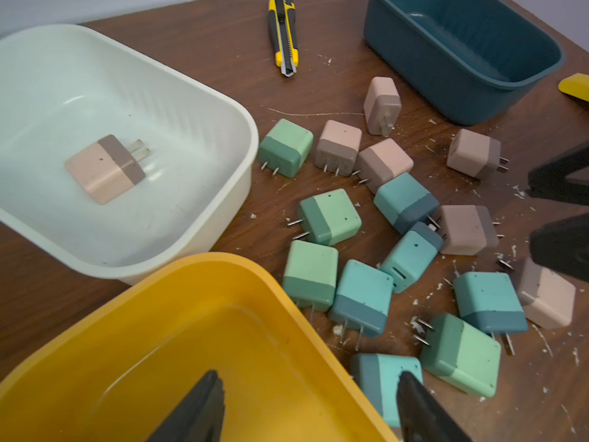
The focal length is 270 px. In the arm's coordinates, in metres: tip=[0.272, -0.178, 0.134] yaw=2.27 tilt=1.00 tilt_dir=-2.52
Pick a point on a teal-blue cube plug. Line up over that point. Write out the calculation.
Teal-blue cube plug: at (412, 254)
Spot straight below the gripper: (286, 384)
Gap right in the image: about 0.095 m
Gap up in the image: about 0.082 m
Image right, in the arm's axes = (cos(yaw), sin(yaw)) = (cos(2.27), sin(2.27)) = (-0.644, 0.765)
Image up, in the arm's axes = (-sin(yaw), cos(yaw)) = (-0.765, -0.644)
Move = gap right * image right + gap up * image up = 0.095 * (-0.644, 0.765) + 0.082 * (-0.765, -0.644) = (-0.124, 0.020) m
Target = tip + move = (0.272, -0.178) + (-0.124, 0.020) = (0.148, -0.158) m
Length of the move = sqrt((-0.124)^2 + 0.020^2) = 0.126 m
Lined up already (within 0.02 m)? 0.126 >= 0.02, so no
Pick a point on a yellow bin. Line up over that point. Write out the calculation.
Yellow bin: at (210, 314)
Spot straight below the gripper: (286, 384)
Gap right in the image: about -0.061 m
Gap up in the image: about 0.044 m
Image right, in the arm's axes = (cos(yaw), sin(yaw)) = (cos(2.27), sin(2.27)) = (-0.644, 0.765)
Image up, in the arm's axes = (-sin(yaw), cos(yaw)) = (-0.765, -0.644)
Move = gap right * image right + gap up * image up = -0.061 * (-0.644, 0.765) + 0.044 * (-0.765, -0.644) = (0.006, -0.075) m
Target = tip + move = (0.272, -0.178) + (0.006, -0.075) = (0.278, -0.253) m
Length of the move = sqrt(0.006^2 + (-0.075)^2) = 0.075 m
Lined up already (within 0.02 m)? 0.075 >= 0.02, so no
